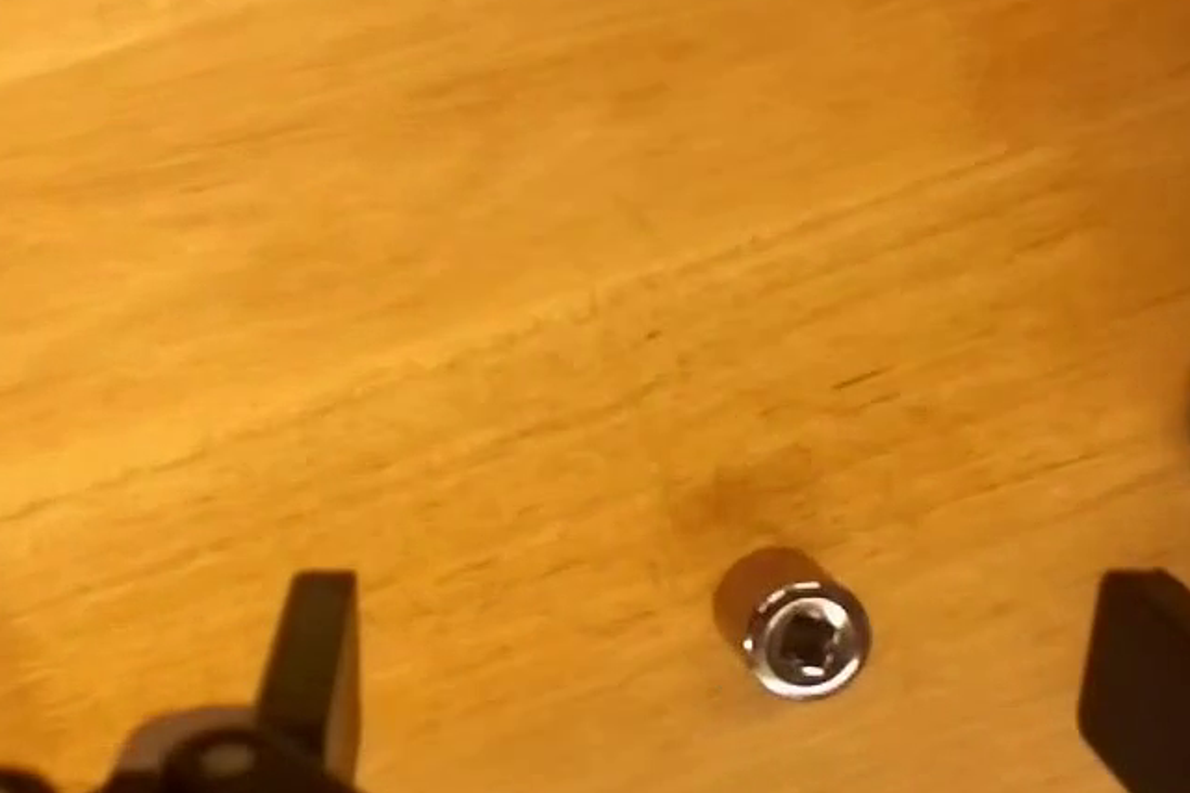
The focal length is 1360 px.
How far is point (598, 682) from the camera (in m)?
0.307
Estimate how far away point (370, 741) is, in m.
0.306
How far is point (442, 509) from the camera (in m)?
0.298
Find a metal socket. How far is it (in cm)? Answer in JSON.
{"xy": [793, 626], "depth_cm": 27.5}
